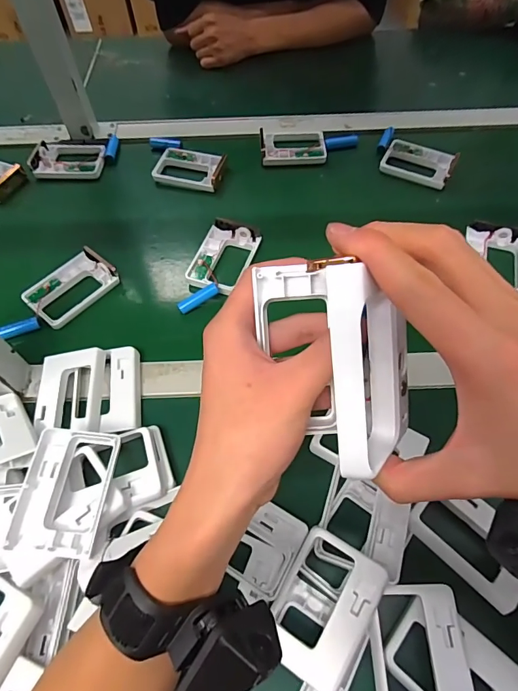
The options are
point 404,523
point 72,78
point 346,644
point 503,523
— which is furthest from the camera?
point 72,78

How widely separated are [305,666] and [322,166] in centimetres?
60.3

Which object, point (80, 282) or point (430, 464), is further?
point (80, 282)

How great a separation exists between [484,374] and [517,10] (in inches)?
40.66

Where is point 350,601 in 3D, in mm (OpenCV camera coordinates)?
(67, 186, 306)

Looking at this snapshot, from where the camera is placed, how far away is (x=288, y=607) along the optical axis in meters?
0.333

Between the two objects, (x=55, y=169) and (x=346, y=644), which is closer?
(x=346, y=644)

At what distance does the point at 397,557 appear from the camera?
13.08 inches

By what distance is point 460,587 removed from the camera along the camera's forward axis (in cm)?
32.9

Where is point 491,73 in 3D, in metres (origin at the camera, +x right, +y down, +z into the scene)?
(0.527, -0.616, 0.953)

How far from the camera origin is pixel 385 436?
0.687ft

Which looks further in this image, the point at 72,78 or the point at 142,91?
the point at 142,91

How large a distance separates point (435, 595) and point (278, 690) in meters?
0.135

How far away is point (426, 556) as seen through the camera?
341mm

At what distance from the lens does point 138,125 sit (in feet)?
2.256

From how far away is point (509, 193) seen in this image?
1145 mm

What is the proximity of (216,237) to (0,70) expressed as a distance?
65.6 centimetres

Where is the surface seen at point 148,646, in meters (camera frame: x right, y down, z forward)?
(-0.054, 0.147, 0.206)

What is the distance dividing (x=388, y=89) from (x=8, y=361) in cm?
101.7

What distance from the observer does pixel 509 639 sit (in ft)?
1.026

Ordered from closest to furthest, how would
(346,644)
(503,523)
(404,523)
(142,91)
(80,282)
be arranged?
(503,523)
(346,644)
(404,523)
(80,282)
(142,91)

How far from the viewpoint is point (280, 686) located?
30.9cm

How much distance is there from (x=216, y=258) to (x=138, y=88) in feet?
1.721
